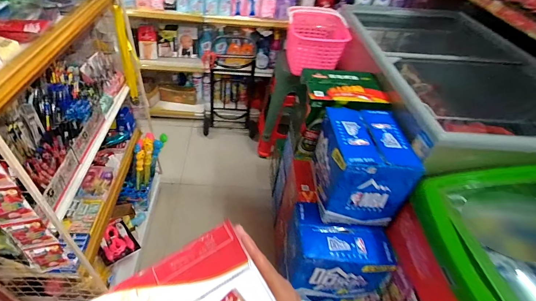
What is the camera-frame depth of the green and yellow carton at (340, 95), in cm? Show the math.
Edges: (305, 121), (390, 102)
True size parallel to the image plane ≈ 34.8 cm
Size in pixels = sqrt((390 - 305)^2 + (121 - 102)^2) = 87 px
Focal length ≈ 290 px
Depth = focal length * true size / size in pixels = 290 * 34.8 / 87 = 116.0 cm
